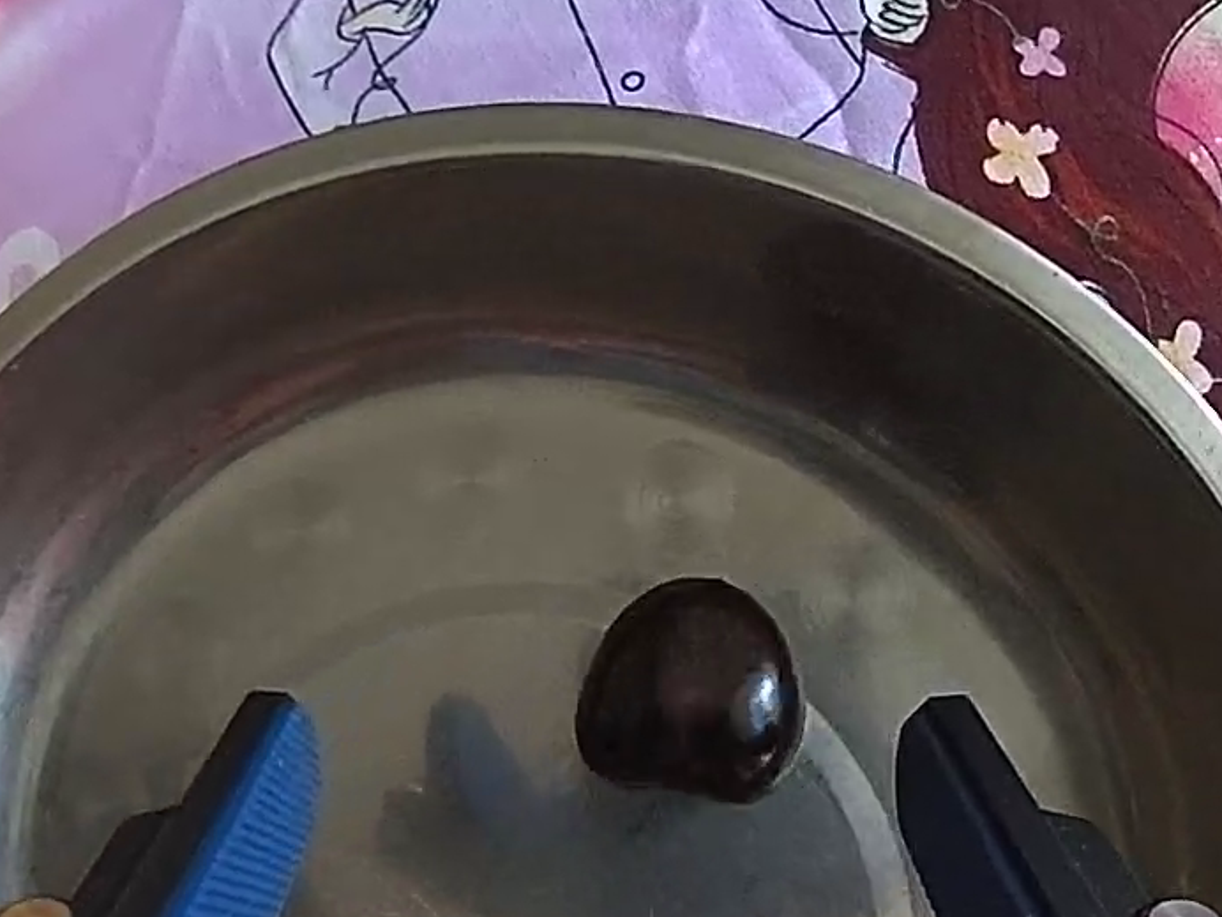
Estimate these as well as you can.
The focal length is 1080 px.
I'm wondering whether the dark cherry is less wide than 0.048 meters. Reply YES or NO.
YES
Can you tell how far the dark cherry is from the camera in metres? Leave out the unit.
0.130
